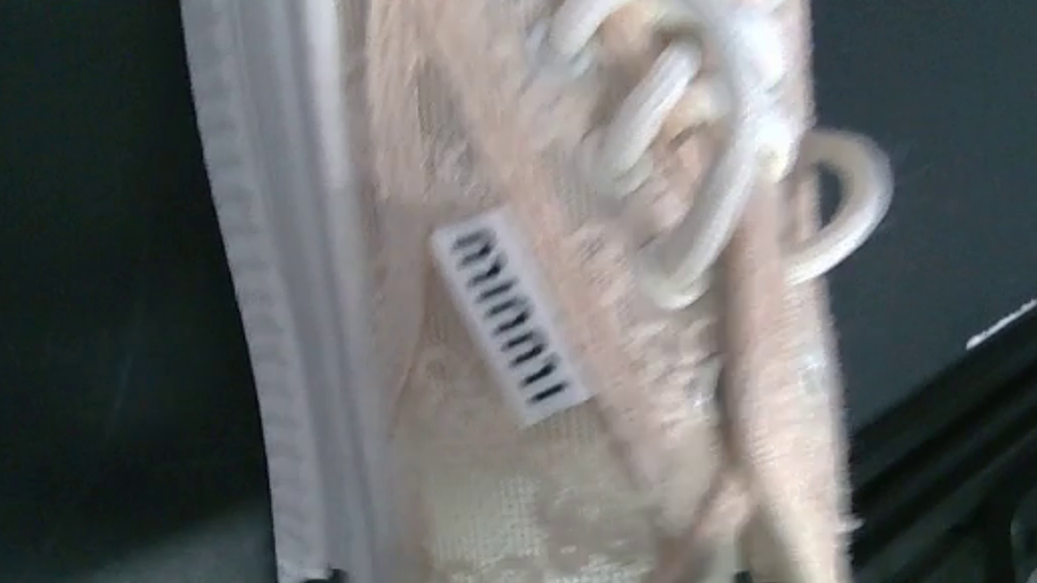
Q: Roughly how far is the shoe near (517, 153) from the small white tag near (485, 264) in the actual scene?
A: 0.6 inches
Q: What length does the small white tag near (485, 264) have?
A: 1.0 inches
Q: Let's figure out how wide the small white tag near (485, 264) is.
A: 0.4 inches
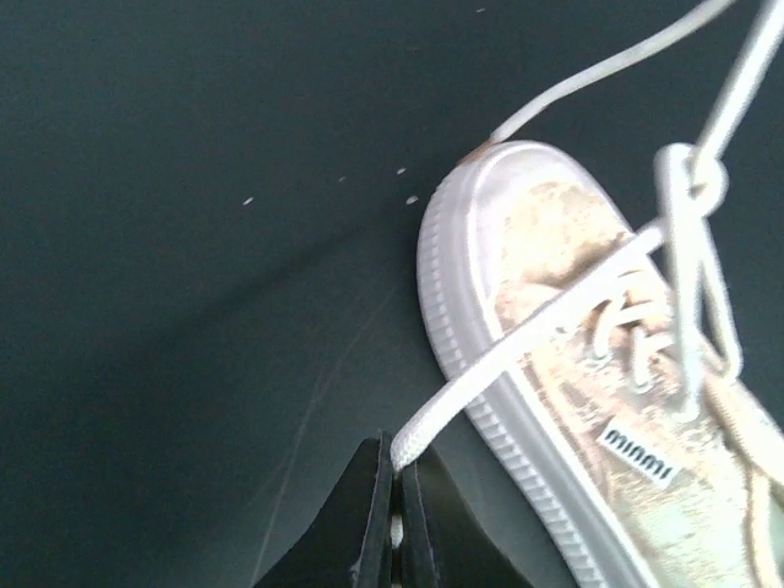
Q: Roughly how far is the ribbed white sole near (516, 425) from the small white tag near (619, 440) in the actual scene?
A: 1.5 inches
